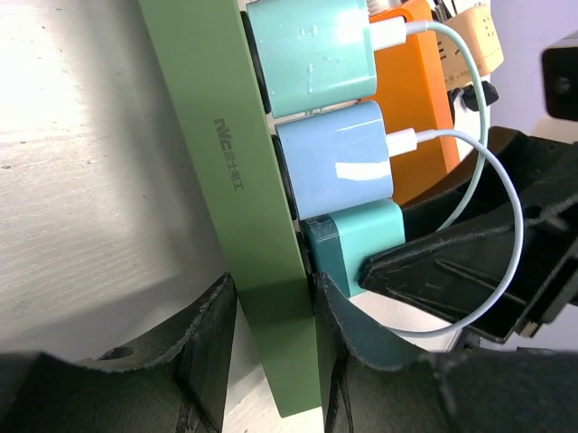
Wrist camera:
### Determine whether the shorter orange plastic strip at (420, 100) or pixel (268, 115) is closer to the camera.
pixel (268, 115)

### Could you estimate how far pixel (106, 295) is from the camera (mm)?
around 130 millimeters

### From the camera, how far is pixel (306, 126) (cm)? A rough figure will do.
around 13 centimeters

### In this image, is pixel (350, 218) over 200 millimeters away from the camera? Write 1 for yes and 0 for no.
0

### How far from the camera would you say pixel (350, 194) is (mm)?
around 134 millimeters

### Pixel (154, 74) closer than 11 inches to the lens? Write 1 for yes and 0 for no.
1

